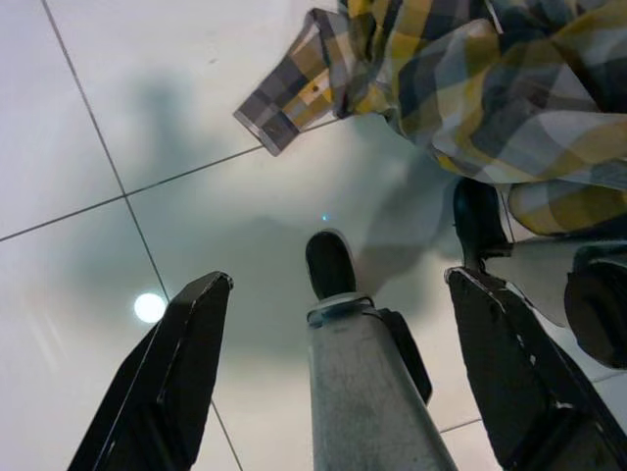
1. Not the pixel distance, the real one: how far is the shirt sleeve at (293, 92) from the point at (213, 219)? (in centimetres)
approx. 23.0 centimetres
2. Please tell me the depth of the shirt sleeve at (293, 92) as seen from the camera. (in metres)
approx. 0.579 metres
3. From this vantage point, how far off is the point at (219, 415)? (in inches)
approx. 26.7 inches
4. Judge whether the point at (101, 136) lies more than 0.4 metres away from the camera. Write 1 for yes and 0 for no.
1
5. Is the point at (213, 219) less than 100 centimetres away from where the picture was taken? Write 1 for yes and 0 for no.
1
